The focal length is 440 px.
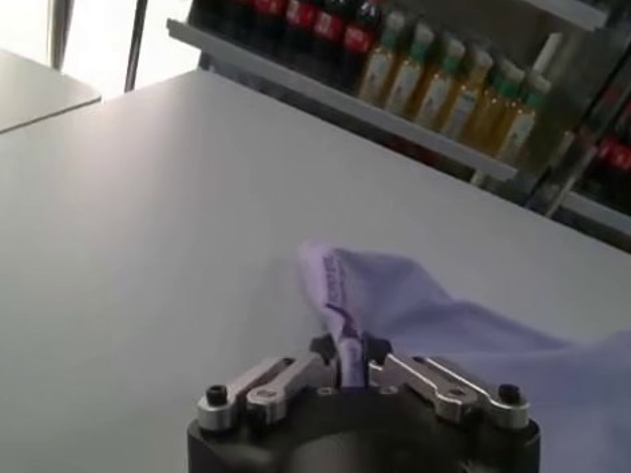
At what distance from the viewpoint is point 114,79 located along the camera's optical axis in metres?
1.760

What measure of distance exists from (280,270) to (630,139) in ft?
3.504

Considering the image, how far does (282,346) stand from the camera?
225mm

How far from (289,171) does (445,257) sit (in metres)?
0.154

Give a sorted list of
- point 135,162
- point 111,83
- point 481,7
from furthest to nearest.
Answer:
point 111,83 → point 481,7 → point 135,162

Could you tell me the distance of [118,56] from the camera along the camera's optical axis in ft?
5.604

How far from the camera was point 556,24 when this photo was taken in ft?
3.923

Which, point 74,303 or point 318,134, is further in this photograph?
point 318,134

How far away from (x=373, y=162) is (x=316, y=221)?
0.584 ft

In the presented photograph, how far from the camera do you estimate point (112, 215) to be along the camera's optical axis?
26.0 cm

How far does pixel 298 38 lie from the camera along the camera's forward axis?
3.288ft

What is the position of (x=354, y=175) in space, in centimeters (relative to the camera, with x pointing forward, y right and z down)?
(44.1, 4.0, -6.1)

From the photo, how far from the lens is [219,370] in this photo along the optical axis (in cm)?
19.9

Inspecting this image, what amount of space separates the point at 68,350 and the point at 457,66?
1031mm

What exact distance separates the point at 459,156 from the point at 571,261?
2.035 ft

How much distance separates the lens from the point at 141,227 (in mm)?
260

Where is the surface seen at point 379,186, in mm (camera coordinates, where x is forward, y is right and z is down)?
(441, 64, -50)

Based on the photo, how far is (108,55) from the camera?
67.30 inches

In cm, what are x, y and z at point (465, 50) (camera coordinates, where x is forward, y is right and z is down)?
(102.3, 35.1, -43.4)

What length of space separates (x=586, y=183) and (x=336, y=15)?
71.8cm

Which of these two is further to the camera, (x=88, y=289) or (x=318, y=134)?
(x=318, y=134)

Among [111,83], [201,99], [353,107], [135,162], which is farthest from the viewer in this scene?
[111,83]

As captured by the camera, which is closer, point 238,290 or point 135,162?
point 238,290
